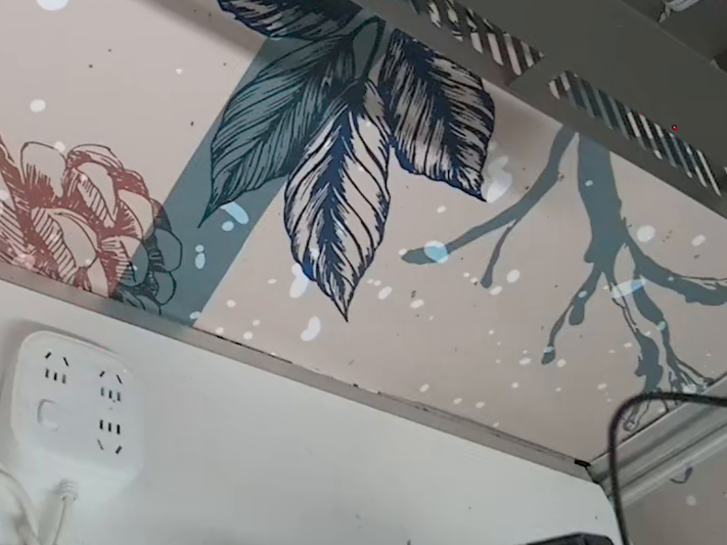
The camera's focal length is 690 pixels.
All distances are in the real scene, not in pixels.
What's the distance between the spot at pixel (189, 165) and the spot at pixel (374, 217)?
17.5 cm

Report the depth value at the spot at pixel (396, 533).
63.1 cm

which one is more distant the spot at pixel (686, 543) or the spot at pixel (189, 165)
the spot at pixel (686, 543)

Let me check the distance from the spot at pixel (592, 58) to the spot at pixel (677, 388).
62.3 cm

how far is it the spot at pixel (396, 533) to the spot at pixel (686, 543)
42.3 cm

Is the camera closer to the spot at pixel (592, 58) than to the spot at pixel (677, 388)?
yes

